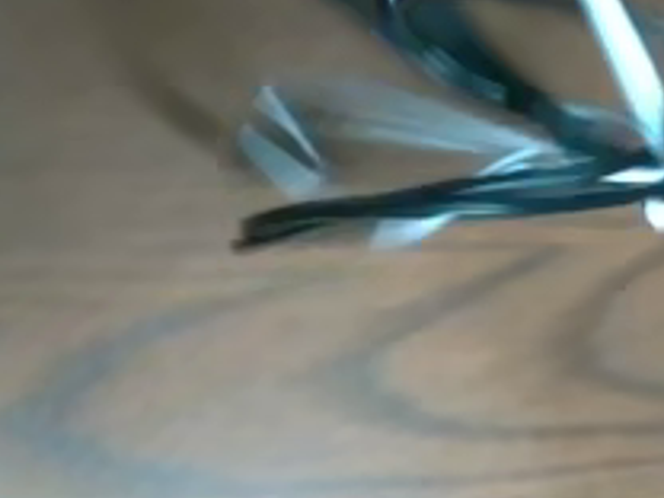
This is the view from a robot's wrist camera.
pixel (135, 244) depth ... 15 in
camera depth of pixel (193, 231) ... 15 in
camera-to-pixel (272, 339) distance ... 15 in
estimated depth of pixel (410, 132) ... 16 in
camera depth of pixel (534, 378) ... 16 in
